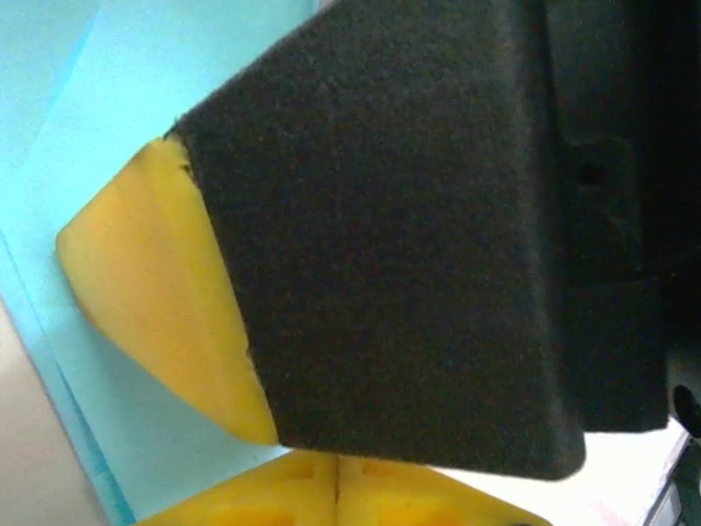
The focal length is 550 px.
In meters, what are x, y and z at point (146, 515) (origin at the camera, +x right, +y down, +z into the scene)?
(-0.036, 0.045, 0.095)

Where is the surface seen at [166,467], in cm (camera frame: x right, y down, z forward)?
(-3.3, 3.7, 9.7)

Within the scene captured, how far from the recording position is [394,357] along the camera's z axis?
0.055 m

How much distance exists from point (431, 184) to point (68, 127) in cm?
6.0

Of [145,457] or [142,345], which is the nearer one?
[142,345]

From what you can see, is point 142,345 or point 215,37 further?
point 215,37

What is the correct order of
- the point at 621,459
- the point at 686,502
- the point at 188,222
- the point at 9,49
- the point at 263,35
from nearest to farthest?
1. the point at 188,222
2. the point at 9,49
3. the point at 263,35
4. the point at 621,459
5. the point at 686,502

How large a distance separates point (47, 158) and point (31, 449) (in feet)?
0.145

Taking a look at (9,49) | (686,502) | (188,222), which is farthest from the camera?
(686,502)

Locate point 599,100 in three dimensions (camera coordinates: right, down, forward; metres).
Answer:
(0.024, -0.016, 0.055)

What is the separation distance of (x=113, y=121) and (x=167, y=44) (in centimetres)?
1.6

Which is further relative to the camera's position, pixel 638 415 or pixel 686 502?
pixel 686 502

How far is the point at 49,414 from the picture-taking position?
0.274 ft

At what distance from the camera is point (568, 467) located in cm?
5.9

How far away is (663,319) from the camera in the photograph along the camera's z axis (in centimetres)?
6.1

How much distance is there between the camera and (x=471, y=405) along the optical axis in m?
0.056

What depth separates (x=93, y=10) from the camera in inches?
3.20

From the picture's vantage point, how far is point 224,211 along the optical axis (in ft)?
0.170

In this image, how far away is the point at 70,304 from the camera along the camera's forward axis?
84mm

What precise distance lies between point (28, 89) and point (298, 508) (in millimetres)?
69

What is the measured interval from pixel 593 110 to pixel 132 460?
0.087 metres

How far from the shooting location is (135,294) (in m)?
0.064

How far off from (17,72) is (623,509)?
0.250m
